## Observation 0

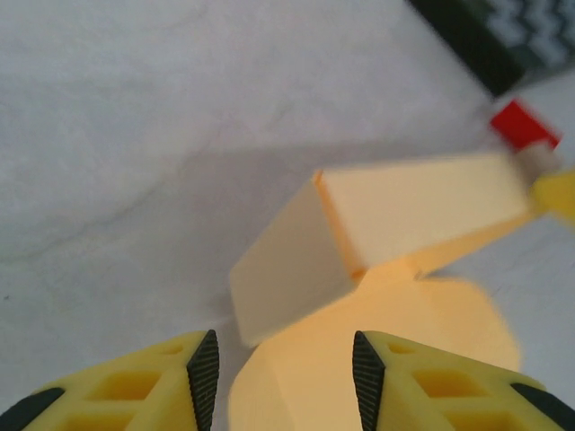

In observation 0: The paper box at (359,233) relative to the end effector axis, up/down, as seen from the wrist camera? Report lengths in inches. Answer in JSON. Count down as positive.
{"down_in": -0.5}
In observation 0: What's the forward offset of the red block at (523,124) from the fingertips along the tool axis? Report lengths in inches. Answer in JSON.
{"estimate_in": 11.5}
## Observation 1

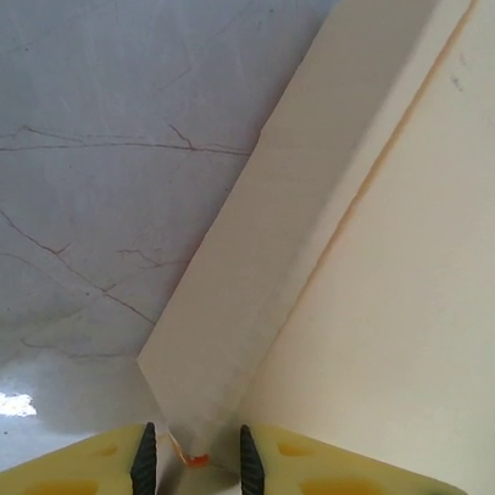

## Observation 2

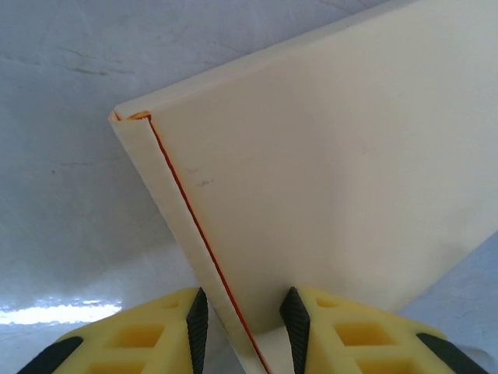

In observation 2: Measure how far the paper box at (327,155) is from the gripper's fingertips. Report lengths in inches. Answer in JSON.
{"estimate_in": 2.0}
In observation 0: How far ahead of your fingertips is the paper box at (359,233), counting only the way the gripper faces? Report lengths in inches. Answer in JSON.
{"estimate_in": 1.6}
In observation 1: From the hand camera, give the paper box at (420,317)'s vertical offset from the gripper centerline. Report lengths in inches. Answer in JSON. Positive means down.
{"down_in": -0.7}
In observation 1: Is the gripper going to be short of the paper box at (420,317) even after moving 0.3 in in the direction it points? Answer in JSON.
{"estimate": true}
